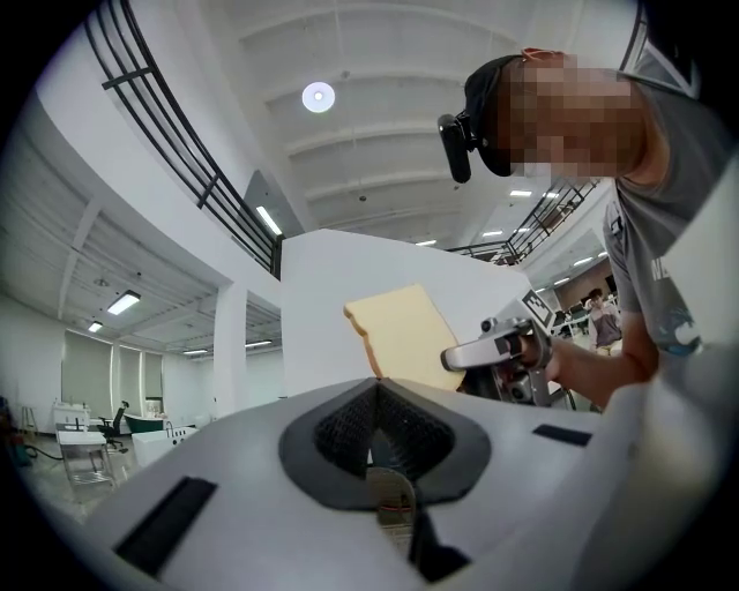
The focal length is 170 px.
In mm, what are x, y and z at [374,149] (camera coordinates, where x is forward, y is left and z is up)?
(4007, -98, 4037)

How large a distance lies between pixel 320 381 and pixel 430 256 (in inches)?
96.05

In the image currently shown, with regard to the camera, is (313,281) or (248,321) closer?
(313,281)

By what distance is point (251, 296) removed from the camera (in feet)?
6.36

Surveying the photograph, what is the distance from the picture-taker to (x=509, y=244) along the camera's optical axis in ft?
15.07

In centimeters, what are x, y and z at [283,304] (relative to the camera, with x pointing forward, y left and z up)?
(252.8, 135.7, -14.7)

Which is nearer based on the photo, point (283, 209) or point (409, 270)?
point (409, 270)

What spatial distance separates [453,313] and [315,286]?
2062 millimetres

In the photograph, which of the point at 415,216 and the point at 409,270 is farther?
the point at 415,216

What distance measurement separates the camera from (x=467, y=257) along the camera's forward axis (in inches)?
103.96

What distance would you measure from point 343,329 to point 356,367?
1.753 ft

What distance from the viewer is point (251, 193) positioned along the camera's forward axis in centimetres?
366.9

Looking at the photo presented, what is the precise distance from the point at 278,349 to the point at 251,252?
11.939ft

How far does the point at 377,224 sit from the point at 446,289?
4.97 meters

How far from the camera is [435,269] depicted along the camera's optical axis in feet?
8.49

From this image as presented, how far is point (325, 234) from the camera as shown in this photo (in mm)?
2966

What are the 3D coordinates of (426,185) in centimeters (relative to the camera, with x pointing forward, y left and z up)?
(523.1, -189.3, 374.5)

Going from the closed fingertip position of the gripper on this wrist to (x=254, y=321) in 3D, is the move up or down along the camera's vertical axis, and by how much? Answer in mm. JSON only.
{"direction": "down", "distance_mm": 541}

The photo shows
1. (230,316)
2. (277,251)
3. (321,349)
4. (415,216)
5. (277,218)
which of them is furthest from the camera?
(415,216)

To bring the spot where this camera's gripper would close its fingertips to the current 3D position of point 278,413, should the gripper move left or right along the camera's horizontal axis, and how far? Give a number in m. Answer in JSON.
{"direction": "left", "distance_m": 0.063}

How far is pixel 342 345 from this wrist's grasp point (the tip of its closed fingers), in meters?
2.26

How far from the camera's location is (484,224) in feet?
20.65

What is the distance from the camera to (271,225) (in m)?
4.76

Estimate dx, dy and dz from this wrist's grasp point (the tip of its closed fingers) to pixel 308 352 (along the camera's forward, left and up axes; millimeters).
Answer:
(2123, 855, -738)

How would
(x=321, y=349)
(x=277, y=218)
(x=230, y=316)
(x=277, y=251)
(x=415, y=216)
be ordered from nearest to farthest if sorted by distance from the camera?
(x=230, y=316), (x=321, y=349), (x=277, y=251), (x=277, y=218), (x=415, y=216)

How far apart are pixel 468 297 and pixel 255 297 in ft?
9.66

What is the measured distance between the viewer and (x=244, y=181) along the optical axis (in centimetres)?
224.9
